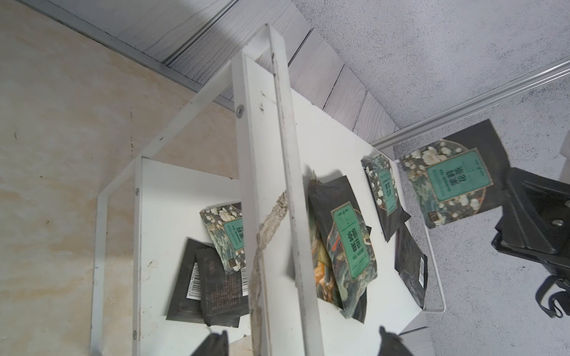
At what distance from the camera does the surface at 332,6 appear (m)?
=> Approximately 0.454 m.
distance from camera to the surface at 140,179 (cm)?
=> Roughly 25.4 cm from the viewpoint.
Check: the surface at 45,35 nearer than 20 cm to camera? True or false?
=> False.
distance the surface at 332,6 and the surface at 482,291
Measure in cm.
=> My estimate is 76.0 cm.
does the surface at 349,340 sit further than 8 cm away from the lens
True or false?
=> True.
